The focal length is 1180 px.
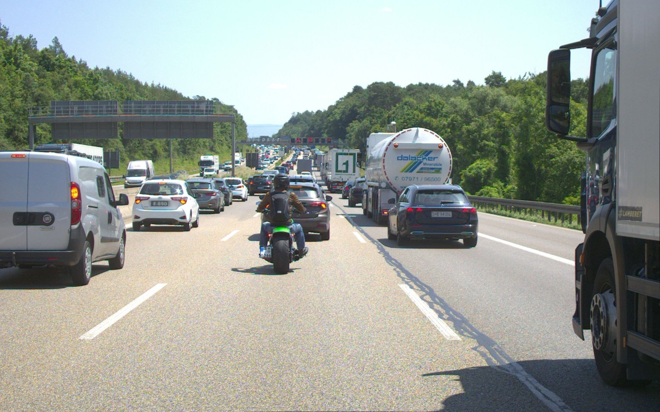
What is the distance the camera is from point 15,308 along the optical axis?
13835mm

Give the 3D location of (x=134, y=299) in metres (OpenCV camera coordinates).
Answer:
(-2.42, 1.22, 14.76)

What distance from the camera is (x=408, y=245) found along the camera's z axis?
92.5ft

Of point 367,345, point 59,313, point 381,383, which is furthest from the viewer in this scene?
point 59,313

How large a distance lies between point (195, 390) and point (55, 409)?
1161 mm

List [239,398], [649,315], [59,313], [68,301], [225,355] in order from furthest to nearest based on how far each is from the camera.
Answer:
[68,301]
[59,313]
[225,355]
[239,398]
[649,315]

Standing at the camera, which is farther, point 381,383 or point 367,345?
point 367,345

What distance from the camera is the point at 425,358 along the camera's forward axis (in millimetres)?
10189

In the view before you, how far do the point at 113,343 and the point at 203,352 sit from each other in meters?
0.95

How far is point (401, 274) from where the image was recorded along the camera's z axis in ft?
62.8

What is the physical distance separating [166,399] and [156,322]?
14.1ft

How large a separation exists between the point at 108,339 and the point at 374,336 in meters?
2.57

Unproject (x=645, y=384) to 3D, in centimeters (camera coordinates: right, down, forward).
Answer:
(216, 123, 800)

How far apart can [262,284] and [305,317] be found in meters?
4.26

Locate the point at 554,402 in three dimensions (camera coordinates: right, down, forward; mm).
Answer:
(1584, 1392, 8220)

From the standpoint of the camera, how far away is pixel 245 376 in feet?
29.8

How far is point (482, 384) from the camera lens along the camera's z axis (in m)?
8.80

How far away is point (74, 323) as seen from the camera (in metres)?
12.4

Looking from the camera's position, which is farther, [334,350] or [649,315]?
[334,350]

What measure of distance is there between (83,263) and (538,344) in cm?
716

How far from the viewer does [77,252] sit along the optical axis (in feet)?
51.4

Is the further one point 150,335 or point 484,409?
point 150,335

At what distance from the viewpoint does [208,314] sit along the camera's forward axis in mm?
13229
